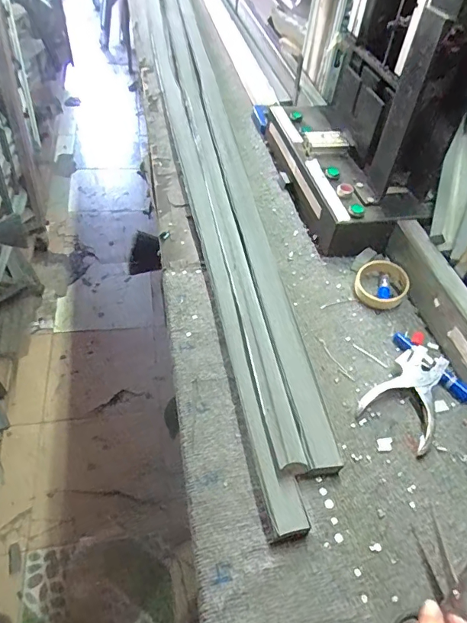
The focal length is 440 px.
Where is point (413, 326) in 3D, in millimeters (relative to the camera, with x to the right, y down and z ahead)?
(294, 24, 720)

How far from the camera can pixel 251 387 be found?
0.600m

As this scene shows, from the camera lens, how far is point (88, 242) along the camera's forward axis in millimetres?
2189

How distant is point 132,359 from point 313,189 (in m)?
1.156

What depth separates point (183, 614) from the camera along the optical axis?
46.62 inches

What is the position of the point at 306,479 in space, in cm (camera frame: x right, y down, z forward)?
(8.9, 20.5, 53.5)

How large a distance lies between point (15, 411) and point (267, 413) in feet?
4.214

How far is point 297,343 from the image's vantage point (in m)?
0.676

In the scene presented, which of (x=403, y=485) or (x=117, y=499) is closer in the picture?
(x=403, y=485)

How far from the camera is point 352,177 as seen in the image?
2.863ft

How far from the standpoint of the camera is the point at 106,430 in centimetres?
155.0

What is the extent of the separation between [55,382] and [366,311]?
1.320 m

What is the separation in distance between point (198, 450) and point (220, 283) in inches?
11.34

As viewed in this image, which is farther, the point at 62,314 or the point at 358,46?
the point at 62,314

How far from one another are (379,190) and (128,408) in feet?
3.927

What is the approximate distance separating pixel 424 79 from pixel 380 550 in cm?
64.4

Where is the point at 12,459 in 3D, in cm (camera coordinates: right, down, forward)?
(-70.2, 46.9, 139.7)

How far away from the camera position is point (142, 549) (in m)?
1.272

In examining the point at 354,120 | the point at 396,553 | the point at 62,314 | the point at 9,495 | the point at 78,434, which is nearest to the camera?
the point at 396,553

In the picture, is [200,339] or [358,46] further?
[358,46]

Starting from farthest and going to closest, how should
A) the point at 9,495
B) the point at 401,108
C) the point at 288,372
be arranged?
1. the point at 9,495
2. the point at 401,108
3. the point at 288,372

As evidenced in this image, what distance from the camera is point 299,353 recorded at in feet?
2.179

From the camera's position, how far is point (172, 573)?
1.247m
